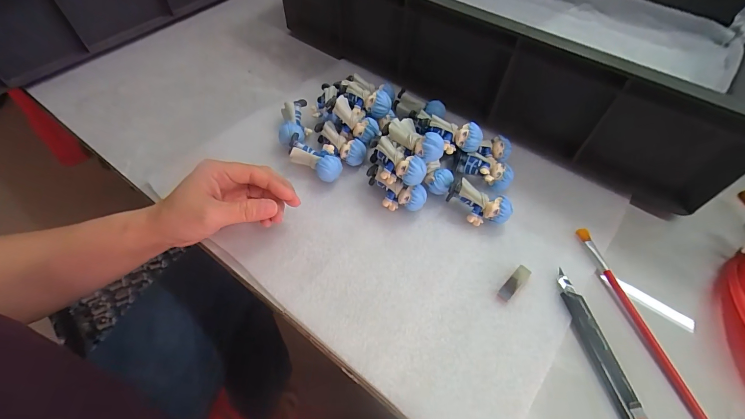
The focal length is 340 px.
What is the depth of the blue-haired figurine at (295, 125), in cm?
39.8
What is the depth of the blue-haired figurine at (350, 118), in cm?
37.5
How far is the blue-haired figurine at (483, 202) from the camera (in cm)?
33.4
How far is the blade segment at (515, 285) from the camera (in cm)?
30.2
